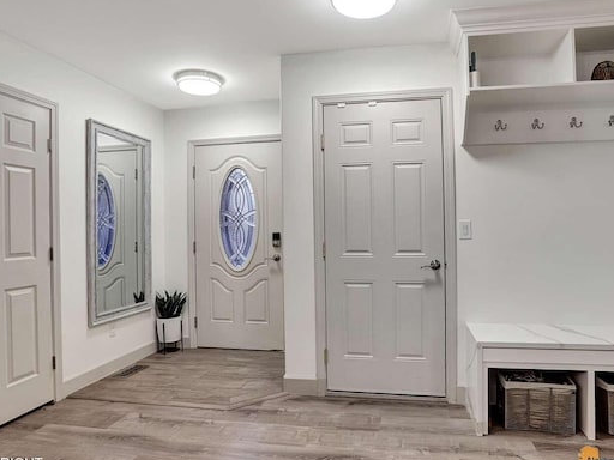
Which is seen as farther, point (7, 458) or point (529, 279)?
point (529, 279)

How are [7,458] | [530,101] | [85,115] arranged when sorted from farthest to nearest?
[85,115]
[530,101]
[7,458]

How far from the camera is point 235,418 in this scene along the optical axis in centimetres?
288

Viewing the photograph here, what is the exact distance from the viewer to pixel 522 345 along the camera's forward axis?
8.47 feet

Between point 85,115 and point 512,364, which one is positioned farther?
point 85,115

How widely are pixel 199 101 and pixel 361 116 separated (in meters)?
1.90

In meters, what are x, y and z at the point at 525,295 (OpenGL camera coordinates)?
(1.40, -0.42, -3.04)

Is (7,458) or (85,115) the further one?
(85,115)

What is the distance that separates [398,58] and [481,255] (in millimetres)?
1435

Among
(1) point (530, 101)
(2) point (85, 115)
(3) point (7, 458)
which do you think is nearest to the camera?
(3) point (7, 458)

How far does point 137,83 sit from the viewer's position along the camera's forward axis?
12.6ft

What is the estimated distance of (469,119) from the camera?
9.92 ft

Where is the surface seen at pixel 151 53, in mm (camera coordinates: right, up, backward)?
(-1086, 1235, -3260)

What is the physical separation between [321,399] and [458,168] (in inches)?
70.9

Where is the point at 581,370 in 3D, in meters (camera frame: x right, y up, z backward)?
(1.47, -0.76, -2.56)

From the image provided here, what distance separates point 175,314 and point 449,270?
8.82ft

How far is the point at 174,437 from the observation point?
103 inches

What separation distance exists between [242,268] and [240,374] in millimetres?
1128

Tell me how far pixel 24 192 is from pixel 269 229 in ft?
7.10

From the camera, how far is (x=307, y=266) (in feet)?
10.8

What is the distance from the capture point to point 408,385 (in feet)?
10.4

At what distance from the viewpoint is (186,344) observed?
468 cm

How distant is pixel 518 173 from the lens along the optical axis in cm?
303
